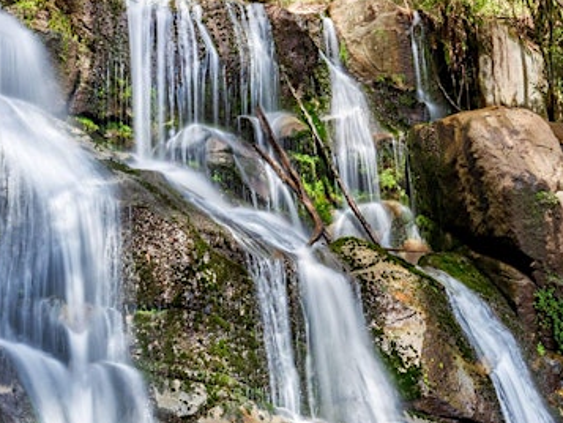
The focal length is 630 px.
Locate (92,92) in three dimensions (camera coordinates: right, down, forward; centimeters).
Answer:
(-258, -163, 864)

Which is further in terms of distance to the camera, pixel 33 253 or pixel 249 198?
pixel 249 198

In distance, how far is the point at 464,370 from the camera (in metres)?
5.73

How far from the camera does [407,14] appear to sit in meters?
11.7

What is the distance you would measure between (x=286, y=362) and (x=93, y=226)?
202 cm

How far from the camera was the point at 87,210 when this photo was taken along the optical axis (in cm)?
560

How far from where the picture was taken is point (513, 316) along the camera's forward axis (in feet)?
23.0

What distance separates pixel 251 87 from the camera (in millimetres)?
9748

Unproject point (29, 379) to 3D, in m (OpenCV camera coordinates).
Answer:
(-1.73, 1.15, 4.37)

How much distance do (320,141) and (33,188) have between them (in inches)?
185

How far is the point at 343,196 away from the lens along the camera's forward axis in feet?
30.1

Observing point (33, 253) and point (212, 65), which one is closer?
point (33, 253)

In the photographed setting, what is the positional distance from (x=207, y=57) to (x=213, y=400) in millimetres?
6077

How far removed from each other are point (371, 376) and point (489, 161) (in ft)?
11.3

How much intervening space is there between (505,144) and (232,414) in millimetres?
4956

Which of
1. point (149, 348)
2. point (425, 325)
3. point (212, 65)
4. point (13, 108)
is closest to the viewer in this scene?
point (149, 348)

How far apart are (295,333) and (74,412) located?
6.38 feet

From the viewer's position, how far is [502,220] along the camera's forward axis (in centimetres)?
747

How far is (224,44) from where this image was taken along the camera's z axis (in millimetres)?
9651

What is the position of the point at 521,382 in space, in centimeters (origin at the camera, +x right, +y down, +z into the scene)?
(231, 165, 610)

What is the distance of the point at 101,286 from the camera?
520cm

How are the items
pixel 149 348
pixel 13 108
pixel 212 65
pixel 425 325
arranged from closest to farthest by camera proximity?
pixel 149 348, pixel 425 325, pixel 13 108, pixel 212 65

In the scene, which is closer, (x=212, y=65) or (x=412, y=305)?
(x=412, y=305)
